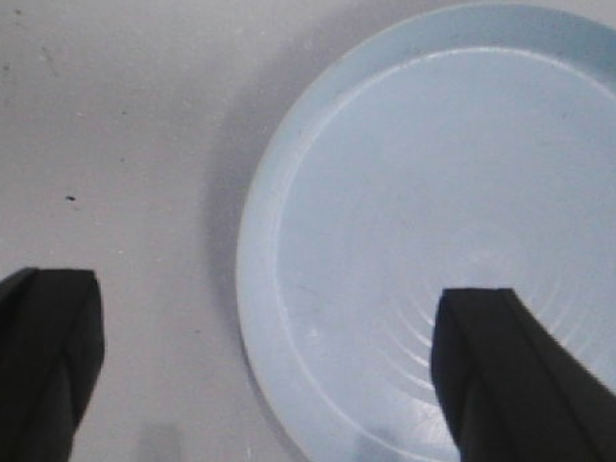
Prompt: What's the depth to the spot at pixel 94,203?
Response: 234 mm

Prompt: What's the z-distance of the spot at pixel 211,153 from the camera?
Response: 236 mm

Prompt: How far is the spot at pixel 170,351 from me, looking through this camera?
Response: 239 mm

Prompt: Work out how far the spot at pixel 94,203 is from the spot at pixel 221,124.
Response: 54 mm

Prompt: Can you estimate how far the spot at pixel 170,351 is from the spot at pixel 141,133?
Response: 80 mm

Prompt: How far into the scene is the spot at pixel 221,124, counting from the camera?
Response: 236 mm

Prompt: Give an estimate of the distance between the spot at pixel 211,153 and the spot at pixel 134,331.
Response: 70 mm

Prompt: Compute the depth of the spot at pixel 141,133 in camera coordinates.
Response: 234 mm

